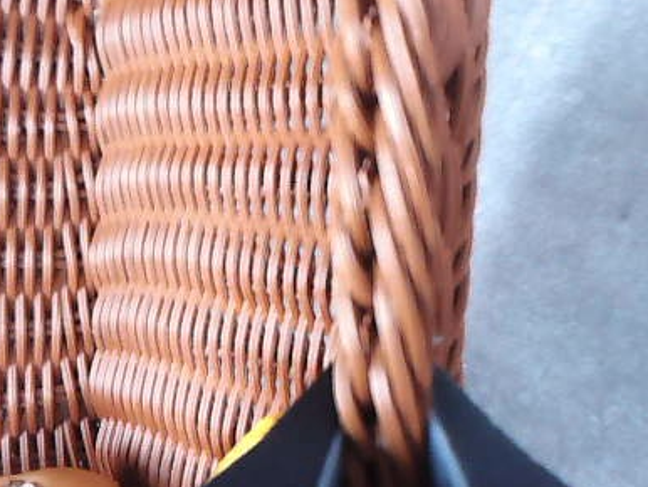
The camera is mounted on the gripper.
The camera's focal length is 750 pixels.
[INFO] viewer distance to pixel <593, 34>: 42.2 centimetres
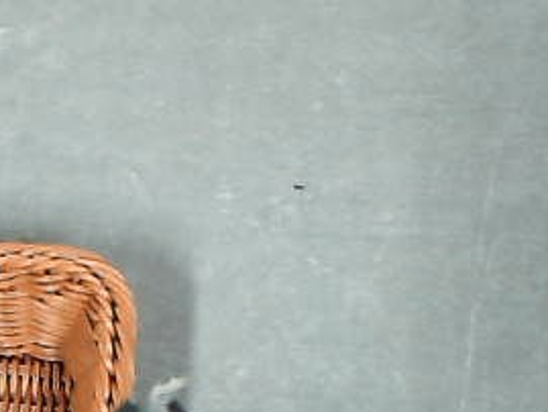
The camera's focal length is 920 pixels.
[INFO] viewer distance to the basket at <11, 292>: 38.4 centimetres
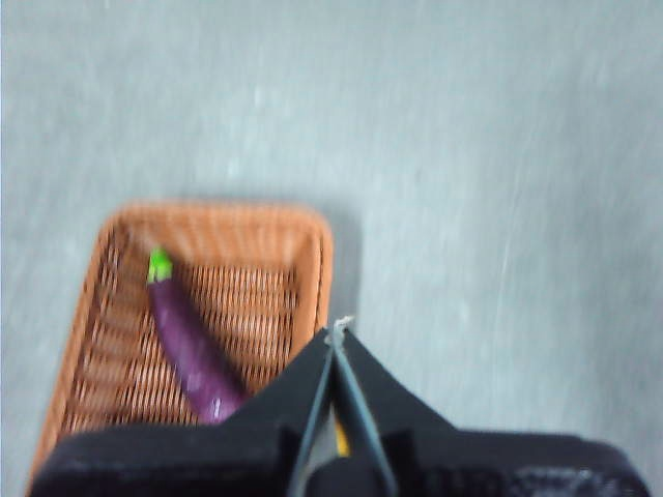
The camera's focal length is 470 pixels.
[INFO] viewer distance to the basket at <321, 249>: 37.0 centimetres
